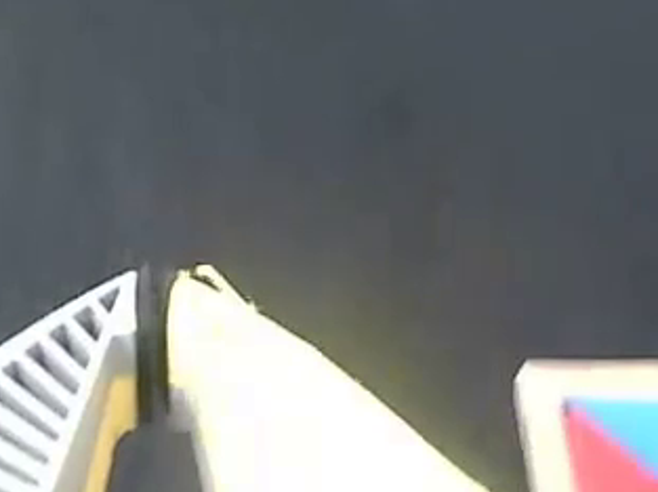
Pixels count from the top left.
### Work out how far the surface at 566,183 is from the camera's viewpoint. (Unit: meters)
The depth is 0.350 m.

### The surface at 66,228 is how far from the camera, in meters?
Maybe 0.328 m.

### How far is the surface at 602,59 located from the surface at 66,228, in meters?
They're about 0.213 m apart.

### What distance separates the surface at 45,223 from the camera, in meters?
Somewhere near 0.328 m.

